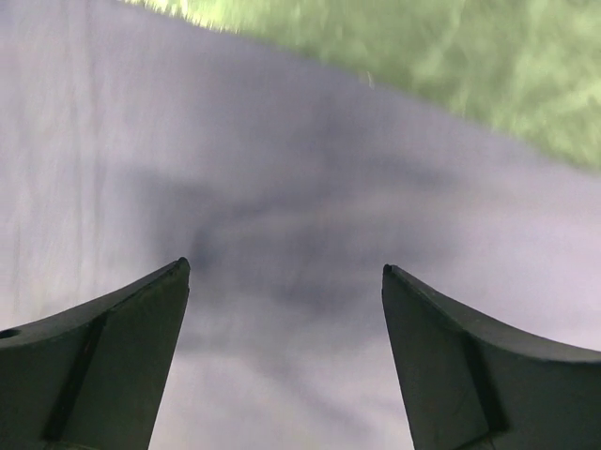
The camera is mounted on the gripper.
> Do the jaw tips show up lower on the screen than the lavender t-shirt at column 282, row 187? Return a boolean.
true
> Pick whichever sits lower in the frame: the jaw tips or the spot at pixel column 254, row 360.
the spot at pixel column 254, row 360
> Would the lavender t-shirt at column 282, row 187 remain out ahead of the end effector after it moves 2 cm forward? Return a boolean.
true
